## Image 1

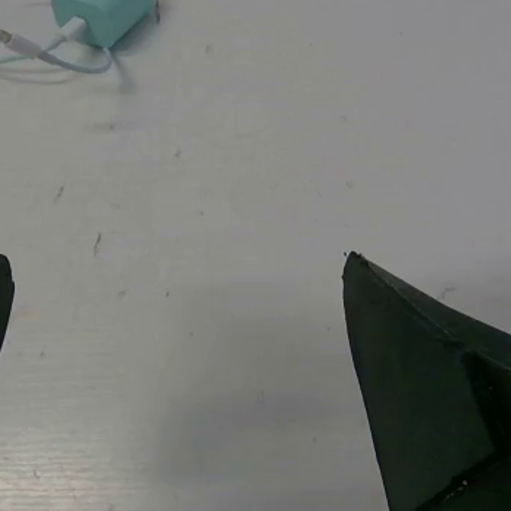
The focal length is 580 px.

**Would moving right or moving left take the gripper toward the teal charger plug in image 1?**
Left

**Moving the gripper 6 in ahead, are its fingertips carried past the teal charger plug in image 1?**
No

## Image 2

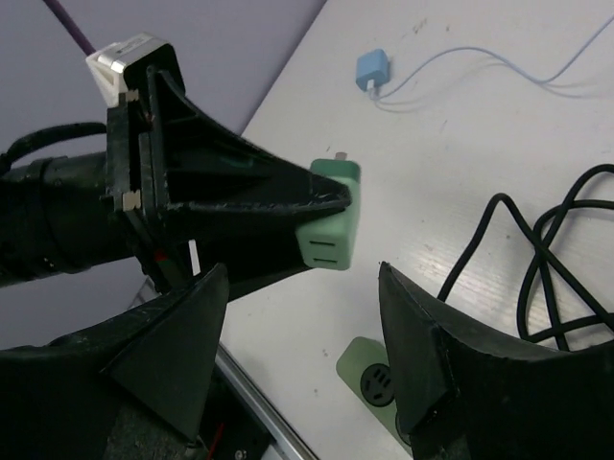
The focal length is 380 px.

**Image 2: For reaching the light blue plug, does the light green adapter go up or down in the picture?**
Up

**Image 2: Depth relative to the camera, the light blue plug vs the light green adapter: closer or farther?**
Farther

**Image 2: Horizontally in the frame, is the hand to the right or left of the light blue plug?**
Left

